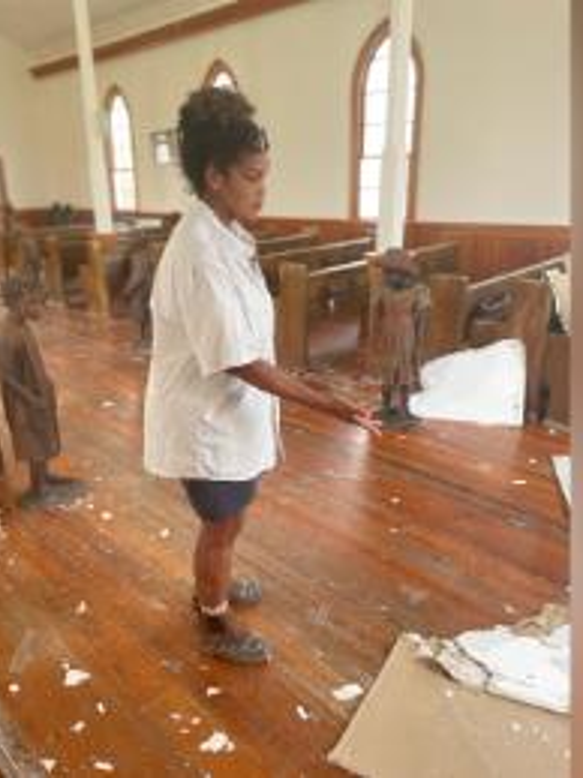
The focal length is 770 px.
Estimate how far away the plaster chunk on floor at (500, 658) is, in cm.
162.9
